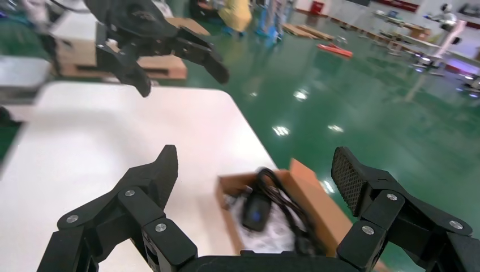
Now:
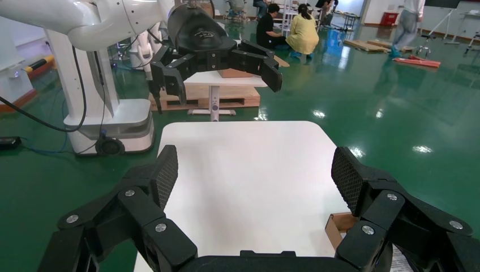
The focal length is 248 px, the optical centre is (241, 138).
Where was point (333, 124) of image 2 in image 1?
[261, 102]
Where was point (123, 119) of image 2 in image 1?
[9, 81]
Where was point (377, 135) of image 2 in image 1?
[296, 113]
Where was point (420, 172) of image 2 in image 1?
[328, 147]
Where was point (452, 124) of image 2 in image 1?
[357, 107]
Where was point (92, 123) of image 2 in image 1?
out of view
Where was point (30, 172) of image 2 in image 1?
out of view
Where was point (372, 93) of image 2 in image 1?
[296, 75]
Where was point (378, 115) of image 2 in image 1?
[299, 96]
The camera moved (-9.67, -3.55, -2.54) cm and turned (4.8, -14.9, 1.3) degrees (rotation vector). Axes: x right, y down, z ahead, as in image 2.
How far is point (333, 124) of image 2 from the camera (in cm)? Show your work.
Same point in image 1: (261, 102)
Lens distortion: small
Corrected for the turn = (261, 102) rotated by (-4.8, 14.9, -1.3) degrees = (328, 120)
Disparity in x = 328 − 333 = -5 px, too small to triangulate
Depth ≈ 241.9 cm
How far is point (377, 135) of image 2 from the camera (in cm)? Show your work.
Same point in image 1: (296, 113)
Lens distortion: small
Corrected for the turn = (296, 113) rotated by (-4.8, 14.9, -1.3) degrees = (369, 130)
Disparity in x = 369 − 377 = -8 px, too small to triangulate
Depth ≈ 225.7 cm
